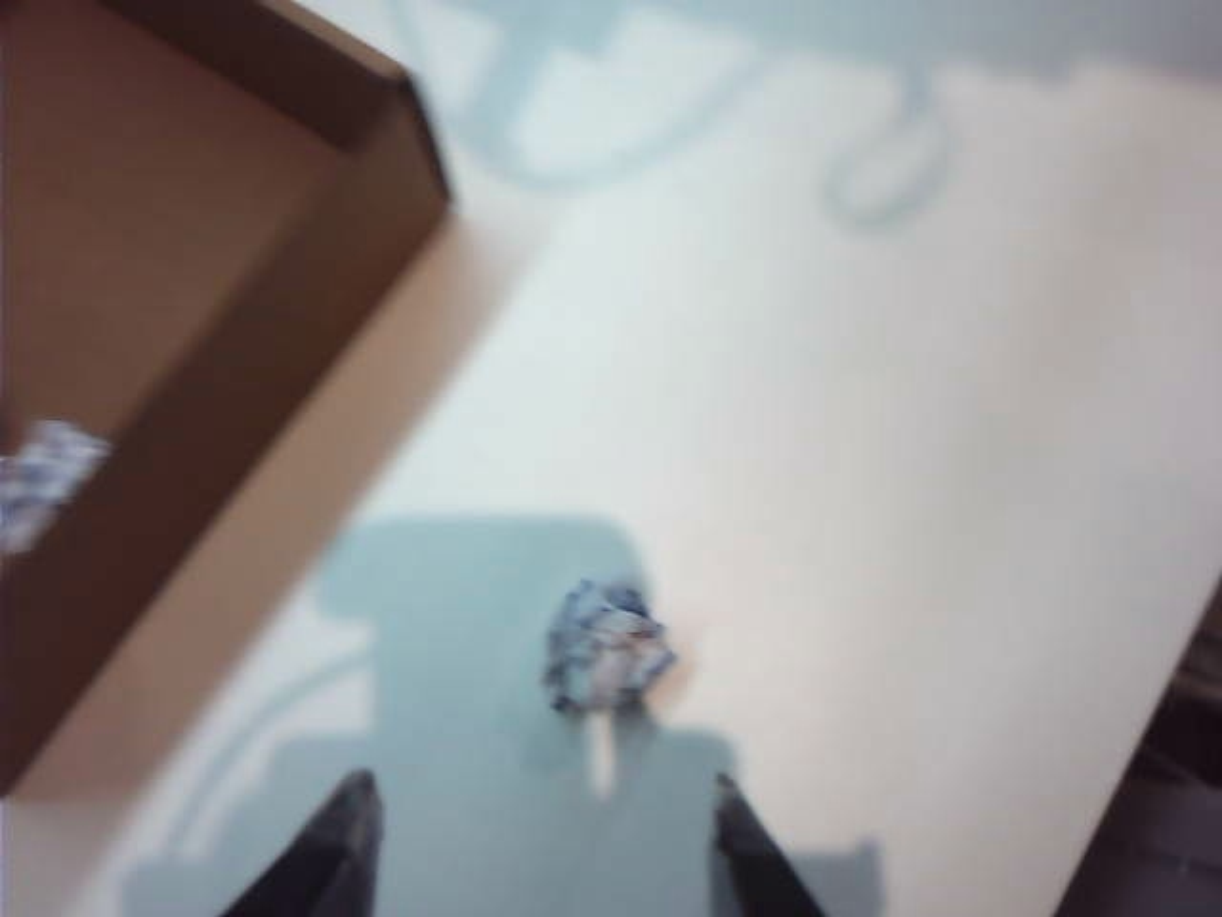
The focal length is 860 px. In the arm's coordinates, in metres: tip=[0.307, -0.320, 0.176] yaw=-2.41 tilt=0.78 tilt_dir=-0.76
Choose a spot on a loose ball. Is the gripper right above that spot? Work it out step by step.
Loose ball: at (608, 648)
Spot straight below the gripper: (625, 744)
Offset right in the picture ≈ -0.003 m
Offset up in the picture ≈ 0.024 m
Picture right, in the arm's axes = (cos(yaw), sin(yaw)) = (cos(-2.41), sin(-2.41)) = (-0.744, -0.668)
Picture up, in the arm's axes = (-sin(yaw), cos(yaw)) = (0.668, -0.744)
Move = offset right × picture right + offset up × picture up = -0.003 × (-0.744, -0.668) + 0.024 × (0.668, -0.744) = (0.018, -0.016) m
Goal = tip + move = (0.307, -0.320) + (0.018, -0.016) = (0.325, -0.336) m
Distance to move = √(0.018² + (-0.016)²) = 0.024 m
Lined up (within 0.02 m)? 0.024 ≥ 0.02, so no
